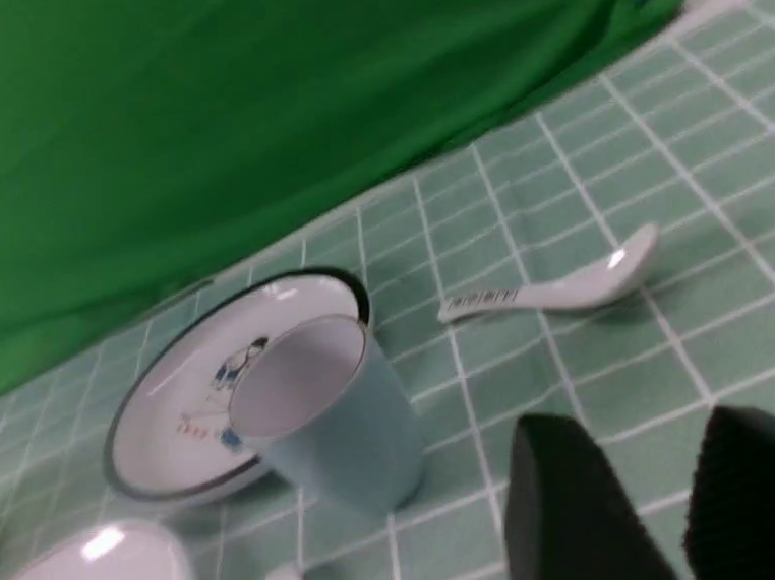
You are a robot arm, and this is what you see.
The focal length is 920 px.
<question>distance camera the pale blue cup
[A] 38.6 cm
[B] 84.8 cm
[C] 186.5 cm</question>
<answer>A</answer>
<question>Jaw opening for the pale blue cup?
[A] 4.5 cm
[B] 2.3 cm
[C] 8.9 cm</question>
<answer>C</answer>
